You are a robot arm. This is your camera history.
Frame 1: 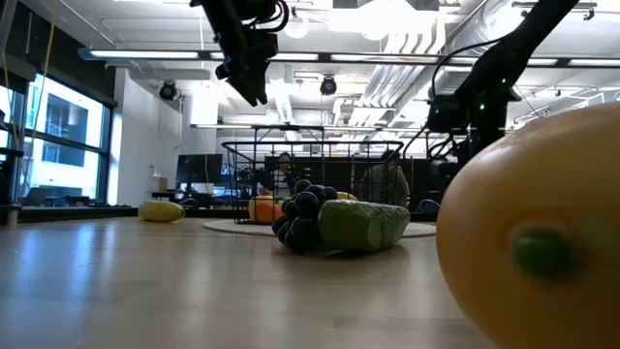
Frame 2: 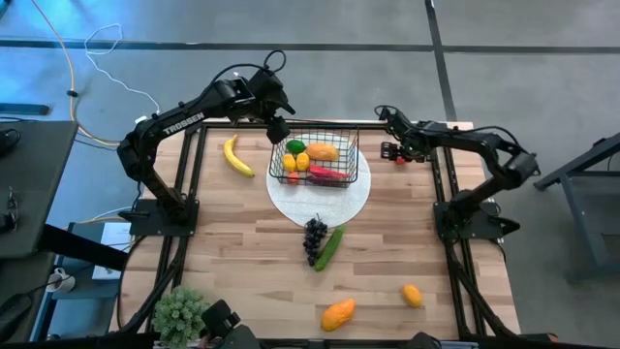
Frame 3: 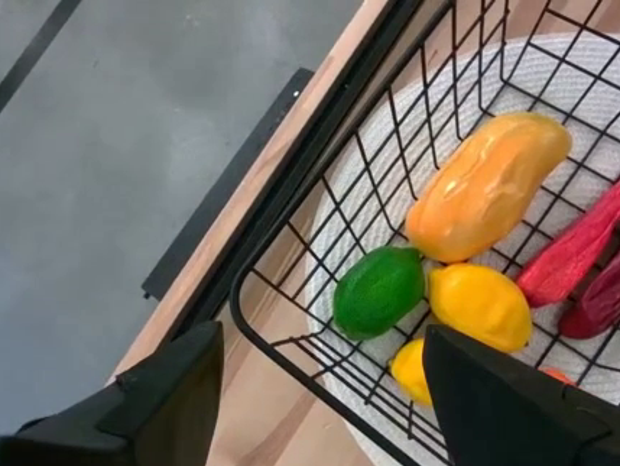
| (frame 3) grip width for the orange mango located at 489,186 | 2.3 in |
